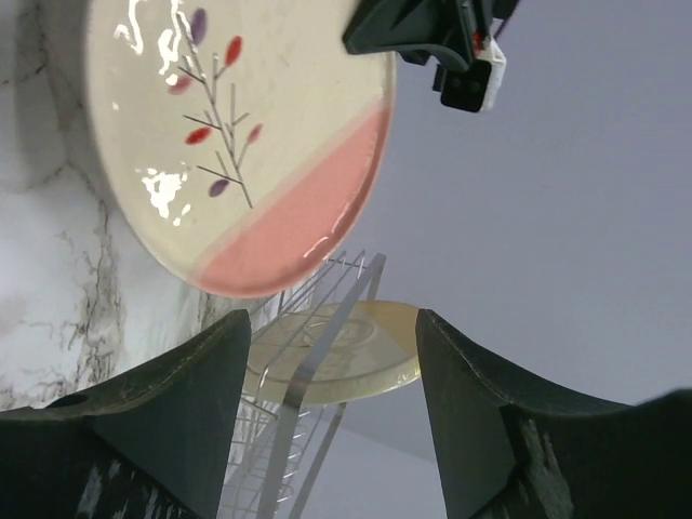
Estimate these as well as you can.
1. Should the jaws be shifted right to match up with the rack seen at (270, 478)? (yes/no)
no
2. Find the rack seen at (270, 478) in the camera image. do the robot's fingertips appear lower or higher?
In the camera image, the robot's fingertips appear higher than the rack seen at (270, 478).
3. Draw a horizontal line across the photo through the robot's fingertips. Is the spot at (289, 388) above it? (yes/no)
No.
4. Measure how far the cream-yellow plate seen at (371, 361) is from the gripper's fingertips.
Estimated at 0.214 m.
